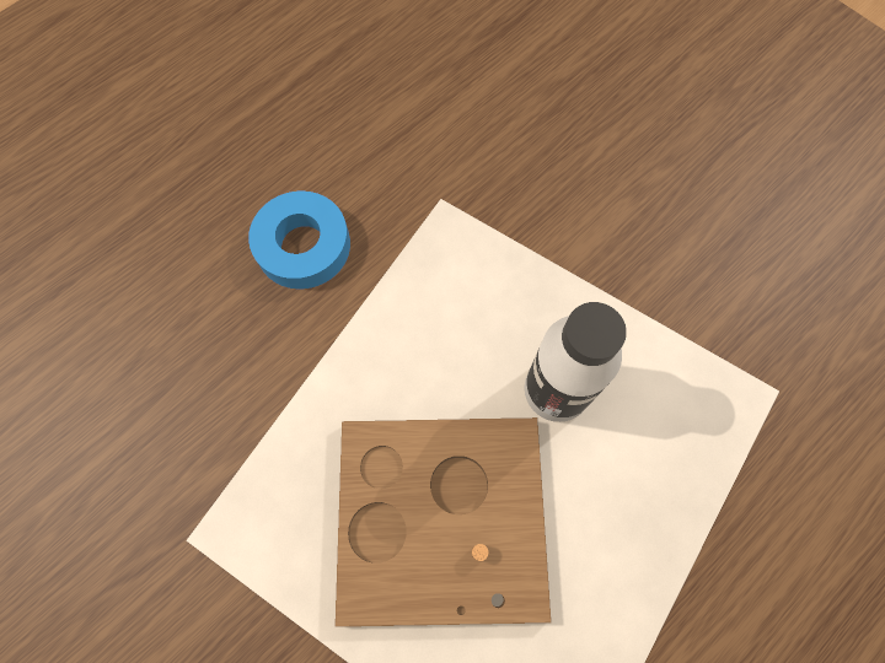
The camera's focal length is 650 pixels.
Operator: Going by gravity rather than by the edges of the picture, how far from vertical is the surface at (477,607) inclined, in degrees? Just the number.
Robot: 90
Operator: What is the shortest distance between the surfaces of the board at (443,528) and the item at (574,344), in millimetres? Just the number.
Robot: 5
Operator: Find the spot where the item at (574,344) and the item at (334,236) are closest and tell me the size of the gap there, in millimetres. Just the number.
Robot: 153
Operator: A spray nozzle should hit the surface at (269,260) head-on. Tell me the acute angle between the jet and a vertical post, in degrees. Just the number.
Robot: 1
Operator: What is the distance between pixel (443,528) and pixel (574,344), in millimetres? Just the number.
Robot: 152
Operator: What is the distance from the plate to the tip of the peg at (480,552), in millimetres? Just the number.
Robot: 12
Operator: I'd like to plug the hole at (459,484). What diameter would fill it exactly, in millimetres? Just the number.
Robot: 36
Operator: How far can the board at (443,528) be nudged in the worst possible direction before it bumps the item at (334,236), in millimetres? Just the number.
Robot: 104
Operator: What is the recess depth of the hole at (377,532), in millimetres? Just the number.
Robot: 6
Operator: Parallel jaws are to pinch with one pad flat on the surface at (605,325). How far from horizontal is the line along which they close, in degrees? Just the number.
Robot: 90
